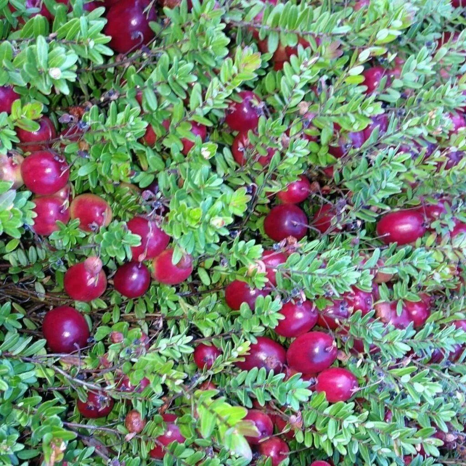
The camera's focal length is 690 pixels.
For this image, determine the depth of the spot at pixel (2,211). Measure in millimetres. 201 millimetres
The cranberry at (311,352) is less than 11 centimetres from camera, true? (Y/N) N
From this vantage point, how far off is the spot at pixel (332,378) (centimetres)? 24.0 centimetres
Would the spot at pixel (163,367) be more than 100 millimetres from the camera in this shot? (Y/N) Y
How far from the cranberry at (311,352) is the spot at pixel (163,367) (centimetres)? 5.4 centimetres
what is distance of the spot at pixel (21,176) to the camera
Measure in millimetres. 221 millimetres
